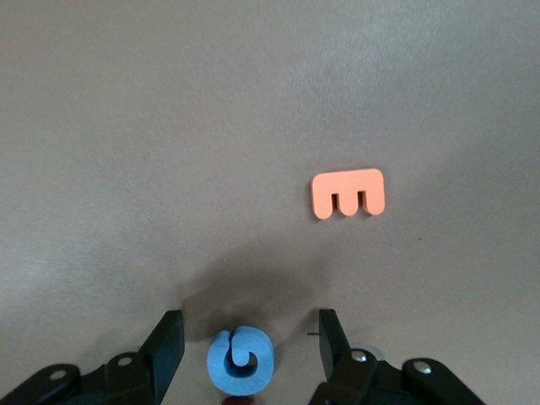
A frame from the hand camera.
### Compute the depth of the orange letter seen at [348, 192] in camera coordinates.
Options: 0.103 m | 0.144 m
0.144 m

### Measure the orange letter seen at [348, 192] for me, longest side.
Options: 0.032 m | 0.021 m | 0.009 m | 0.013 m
0.032 m

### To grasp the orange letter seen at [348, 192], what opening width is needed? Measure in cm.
2.0 cm

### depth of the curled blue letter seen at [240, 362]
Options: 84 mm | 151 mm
151 mm

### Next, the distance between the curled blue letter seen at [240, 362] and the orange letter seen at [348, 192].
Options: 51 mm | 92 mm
92 mm

